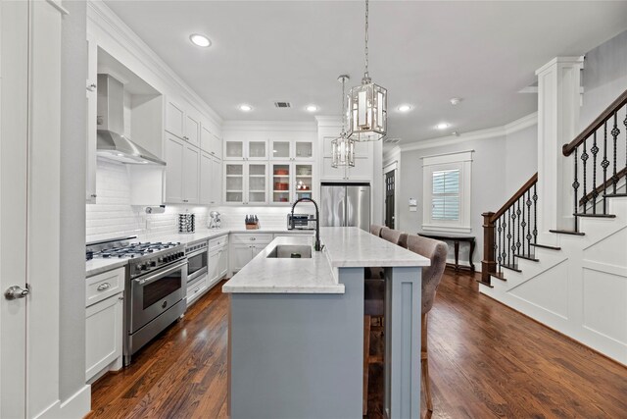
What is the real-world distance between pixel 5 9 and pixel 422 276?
2.33 meters

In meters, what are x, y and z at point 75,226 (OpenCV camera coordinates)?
(-1.26, 0.09, 1.50)

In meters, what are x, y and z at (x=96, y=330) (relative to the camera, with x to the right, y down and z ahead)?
(-1.45, 0.80, 1.88)

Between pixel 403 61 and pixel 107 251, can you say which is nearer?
pixel 107 251

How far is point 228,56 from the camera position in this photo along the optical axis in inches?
116

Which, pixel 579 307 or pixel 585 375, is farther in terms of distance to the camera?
pixel 579 307

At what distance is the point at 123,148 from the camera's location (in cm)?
246

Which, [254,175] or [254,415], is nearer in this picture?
[254,415]

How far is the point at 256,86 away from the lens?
3666mm

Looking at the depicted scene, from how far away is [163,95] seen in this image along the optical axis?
10.5ft

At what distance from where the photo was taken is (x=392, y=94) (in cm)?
390

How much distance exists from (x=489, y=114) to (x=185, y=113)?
4.73 m

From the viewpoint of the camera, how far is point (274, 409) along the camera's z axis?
56.4 inches

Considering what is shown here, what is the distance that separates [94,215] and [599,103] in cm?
569

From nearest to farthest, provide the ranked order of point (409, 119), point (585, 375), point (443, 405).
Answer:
point (443, 405), point (585, 375), point (409, 119)

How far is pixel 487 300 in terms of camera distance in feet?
12.7

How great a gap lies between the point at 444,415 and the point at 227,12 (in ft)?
10.6

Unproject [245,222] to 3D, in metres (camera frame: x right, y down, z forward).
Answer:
(-1.25, 0.23, 5.18)

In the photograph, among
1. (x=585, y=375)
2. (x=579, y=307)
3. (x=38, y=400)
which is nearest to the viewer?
(x=38, y=400)

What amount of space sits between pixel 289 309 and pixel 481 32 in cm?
285

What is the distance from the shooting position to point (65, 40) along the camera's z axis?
56.1 inches

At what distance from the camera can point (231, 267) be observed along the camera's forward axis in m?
4.71

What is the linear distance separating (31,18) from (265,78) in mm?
2412
